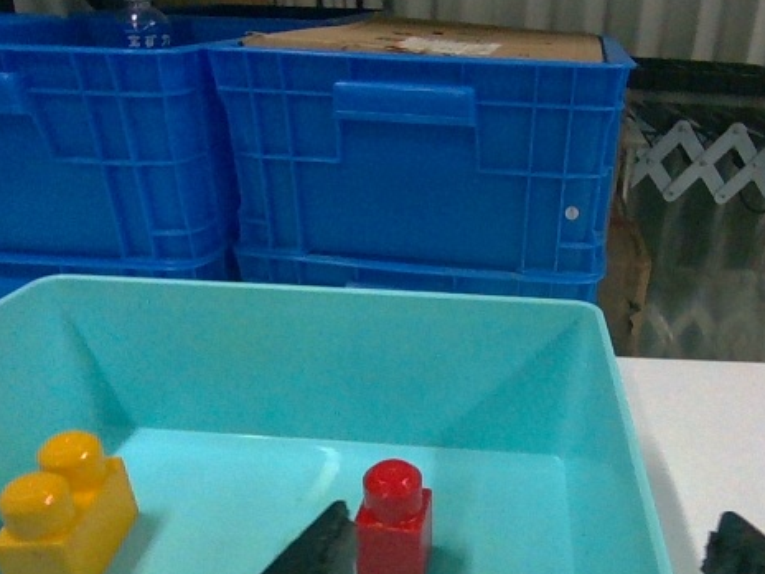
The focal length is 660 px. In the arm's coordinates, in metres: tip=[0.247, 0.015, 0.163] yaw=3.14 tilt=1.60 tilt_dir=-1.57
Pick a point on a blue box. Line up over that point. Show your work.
Blue box: at (635, 464)
Where the gripper would land: below the image
Error right in the image ≈ 0.049 m
Error up in the image ≈ 0.113 m
Image right, in the arm's axes = (cos(yaw), sin(yaw)) = (cos(3.14), sin(3.14)) = (-1.000, 0.002)
Image up, in the arm's axes = (-sin(yaw), cos(yaw)) = (-0.002, -1.000)
Move = error right × image right + error up × image up = 0.049 × (-1.000, 0.002) + 0.113 × (-0.002, -1.000) = (-0.049, -0.113) m
Goal = tip + move = (0.247, 0.015) + (-0.049, -0.113) = (0.198, -0.098) m
Distance to move = √((-0.049)² + (-0.113)²) = 0.123 m
Lined up to begin with (within 0.02 m)? 0.123 ≥ 0.02, so no
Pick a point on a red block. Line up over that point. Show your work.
Red block: at (396, 526)
Where the gripper would land: below the image
Error right in the image ≈ -0.040 m
Error up in the image ≈ 0.143 m
Image right, in the arm's axes = (cos(yaw), sin(yaw)) = (cos(3.14), sin(3.14)) = (-1.000, 0.002)
Image up, in the arm's axes = (-sin(yaw), cos(yaw)) = (-0.002, -1.000)
Move = error right × image right + error up × image up = -0.040 × (-1.000, 0.002) + 0.143 × (-0.002, -1.000) = (0.040, -0.143) m
Goal = tip + move = (0.247, 0.015) + (0.040, -0.143) = (0.287, -0.128) m
Distance to move = √(0.040² + (-0.143)²) = 0.148 m
Lined up to begin with (within 0.02 m)? 0.148 ≥ 0.02, so no
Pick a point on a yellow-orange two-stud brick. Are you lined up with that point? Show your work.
Yellow-orange two-stud brick: at (60, 520)
Where the gripper would land: below the image
Error right in the image ≈ -0.179 m
Error up in the image ≈ 0.132 m
Image right, in the arm's axes = (cos(yaw), sin(yaw)) = (cos(3.14), sin(3.14)) = (-1.000, 0.002)
Image up, in the arm's axes = (-sin(yaw), cos(yaw)) = (-0.002, -1.000)
Move = error right × image right + error up × image up = -0.179 × (-1.000, 0.002) + 0.132 × (-0.002, -1.000) = (0.179, -0.132) m
Goal = tip + move = (0.247, 0.015) + (0.179, -0.132) = (0.426, -0.117) m
Distance to move = √(0.179² + (-0.132)²) = 0.222 m
Lined up (within 0.02 m)? 0.222 ≥ 0.02, so no
